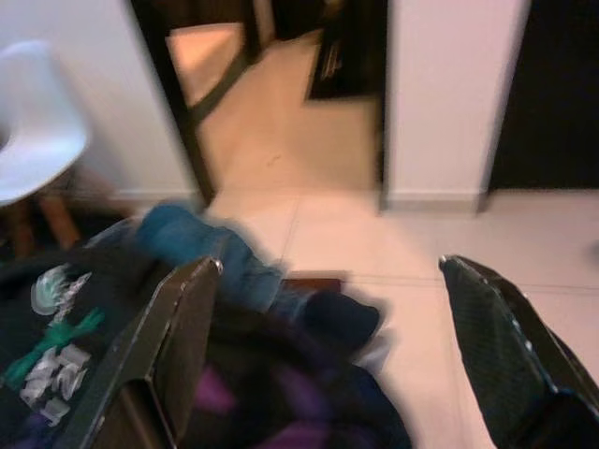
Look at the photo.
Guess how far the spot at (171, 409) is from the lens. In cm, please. 7.4
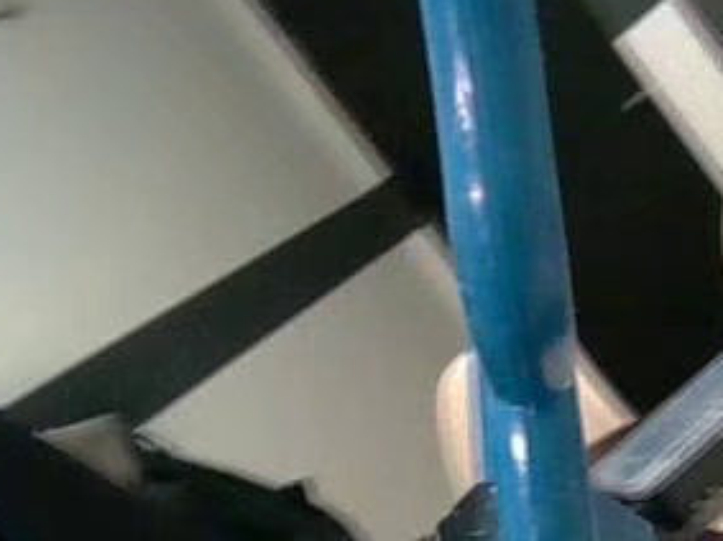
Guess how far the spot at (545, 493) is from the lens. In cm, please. 6.3
